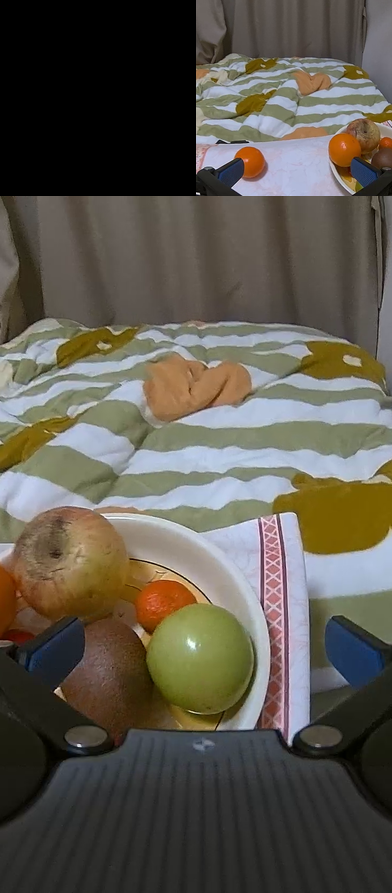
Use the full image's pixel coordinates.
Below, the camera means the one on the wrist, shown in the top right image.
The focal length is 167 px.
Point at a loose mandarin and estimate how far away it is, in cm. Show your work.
Location: (251, 164)
Edge pixels: (244, 146), (257, 176)
Apparent span = sqrt((257 - 244)^2 + (176 - 146)^2) = 33 px
Actual span: about 5.8 cm
Distance from the camera = focal length * actual span / apparent span = 167 * 5.8 / 33 = 29.4 cm
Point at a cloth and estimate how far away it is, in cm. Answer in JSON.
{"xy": [298, 173], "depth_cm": 29.7}
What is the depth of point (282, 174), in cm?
29.4
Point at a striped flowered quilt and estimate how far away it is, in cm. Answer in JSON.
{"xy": [264, 95], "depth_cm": 78.1}
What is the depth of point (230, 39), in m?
1.135
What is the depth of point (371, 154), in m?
0.322
